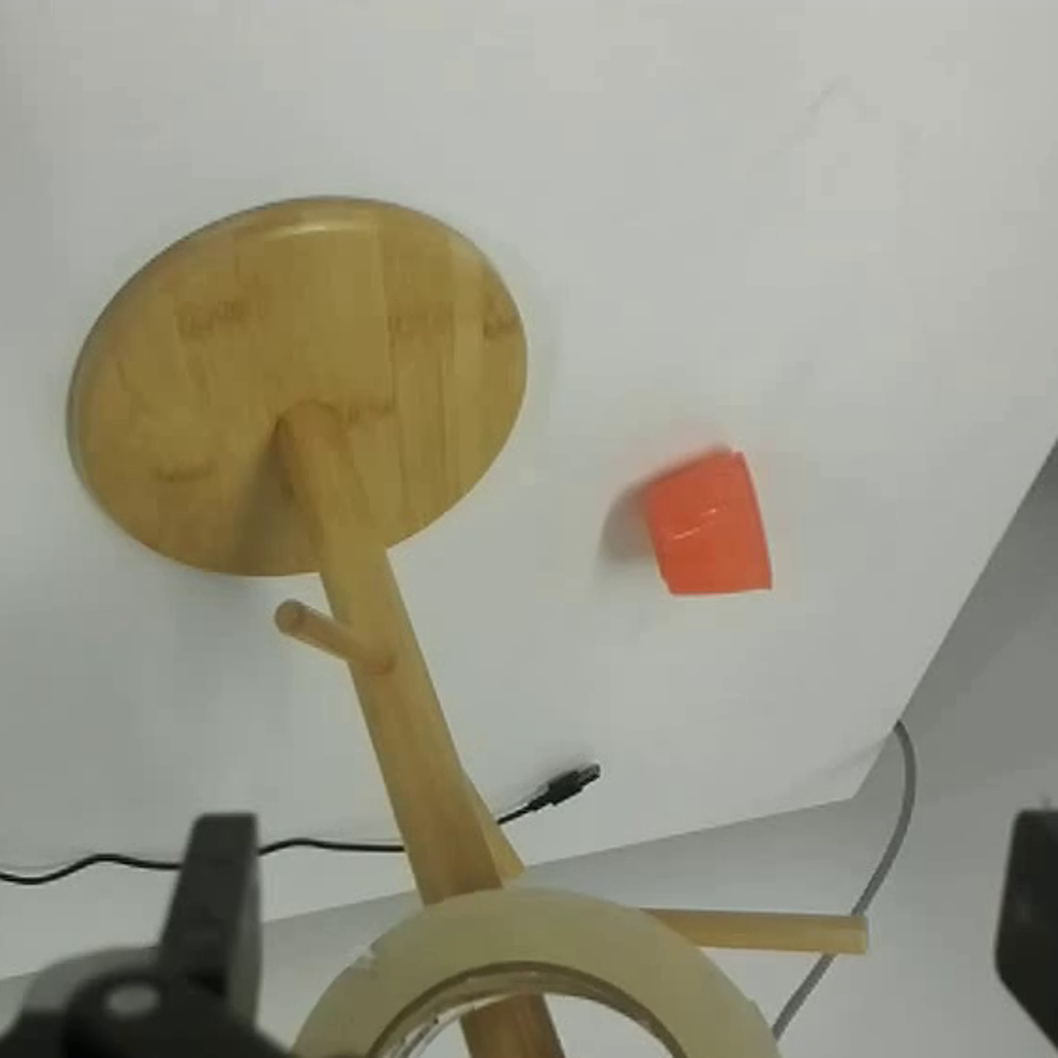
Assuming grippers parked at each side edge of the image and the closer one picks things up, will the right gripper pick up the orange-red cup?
Yes.
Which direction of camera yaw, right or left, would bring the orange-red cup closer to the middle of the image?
Right.
